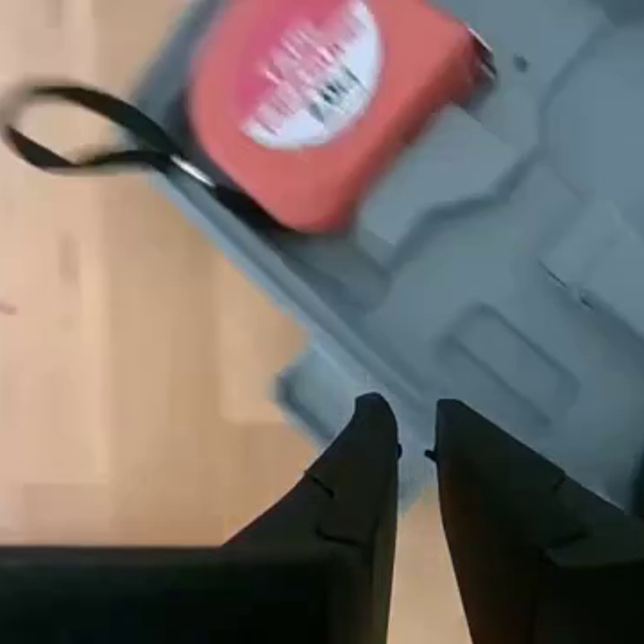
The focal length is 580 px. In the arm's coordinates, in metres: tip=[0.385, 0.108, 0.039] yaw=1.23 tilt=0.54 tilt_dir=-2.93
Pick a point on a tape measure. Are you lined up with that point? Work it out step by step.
Tape measure: pixel (324, 74)
Going straight down, the gripper lands at: (458, 419)
Offset right in the picture ≈ -0.025 m
Offset up in the picture ≈ 0.079 m
Picture right, in the arm's axes = (cos(yaw), sin(yaw)) = (cos(1.23), sin(1.23)) = (0.334, 0.942)
Picture up, in the arm's axes = (-sin(yaw), cos(yaw)) = (-0.942, 0.334)
Move = offset right × picture right + offset up × picture up = -0.025 × (0.334, 0.942) + 0.079 × (-0.942, 0.334) = (-0.083, 0.003) m
New position = tip + move = (0.385, 0.108) + (-0.083, 0.003) = (0.302, 0.111) m
Length of the move = √((-0.083)² + 0.003²) = 0.083 m
Lined up (within 0.02 m)? 0.083 ≥ 0.02, so no
